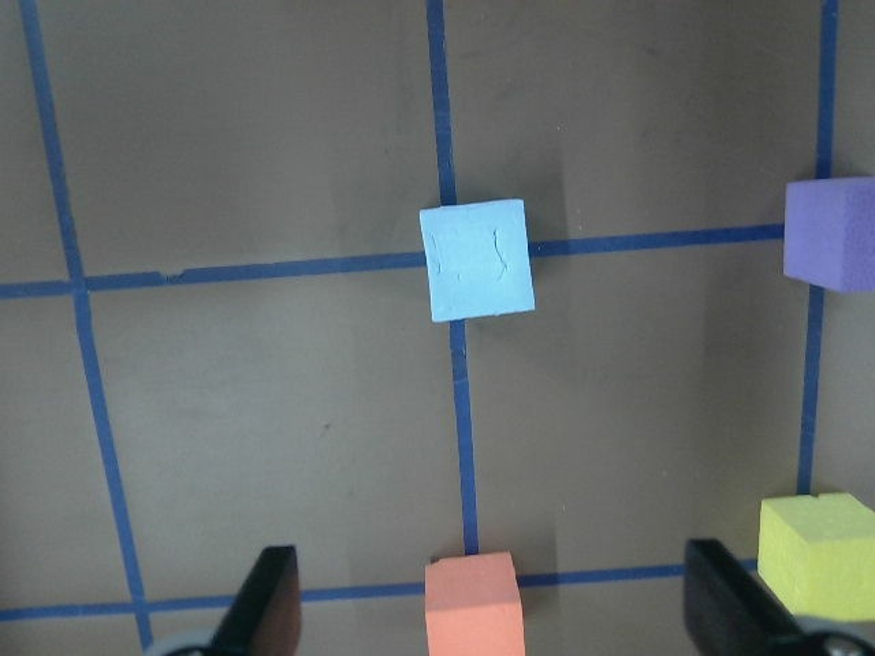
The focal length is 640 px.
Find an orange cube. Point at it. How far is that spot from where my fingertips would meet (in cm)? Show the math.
Where the fingertips would meet: pixel (487, 556), depth ~ 16.0 cm
Orange cube: pixel (472, 593), depth ~ 41.0 cm
Forward = object depth - fingertip depth = 41.0 - 16.0 = 25.0 cm
Right of the fingertips ~ 0.9 cm
Down from the fingertips ~ 11.4 cm
Total distance = sqrt(forward**2 + right**2 + down**2) = sqrt(25.0**2 + 0.9**2 + 11.4**2) = 27.5 cm
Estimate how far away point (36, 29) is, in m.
0.360
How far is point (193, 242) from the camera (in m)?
0.382
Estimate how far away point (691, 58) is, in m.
0.365
